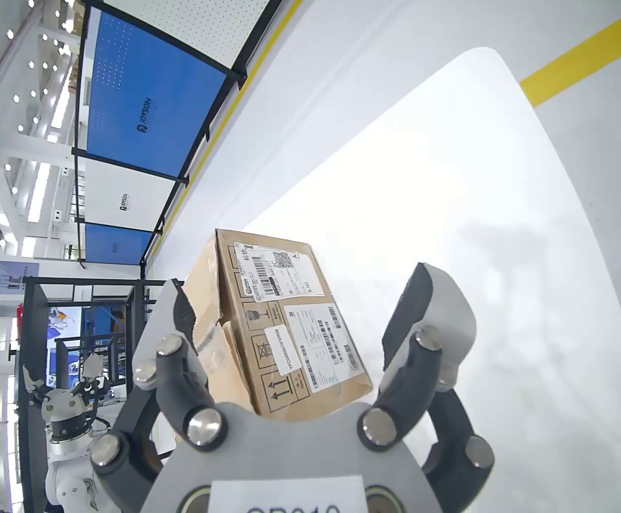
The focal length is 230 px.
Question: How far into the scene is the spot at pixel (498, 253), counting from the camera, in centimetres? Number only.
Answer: 20.3

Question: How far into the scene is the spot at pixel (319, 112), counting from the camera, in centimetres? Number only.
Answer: 118.5

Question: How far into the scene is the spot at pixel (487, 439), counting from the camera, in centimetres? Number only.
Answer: 19.9

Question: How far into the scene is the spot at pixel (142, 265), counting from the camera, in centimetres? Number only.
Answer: 377.9

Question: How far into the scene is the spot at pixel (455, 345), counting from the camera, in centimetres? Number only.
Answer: 7.9

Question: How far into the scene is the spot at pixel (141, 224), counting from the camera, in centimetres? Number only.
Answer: 301.2

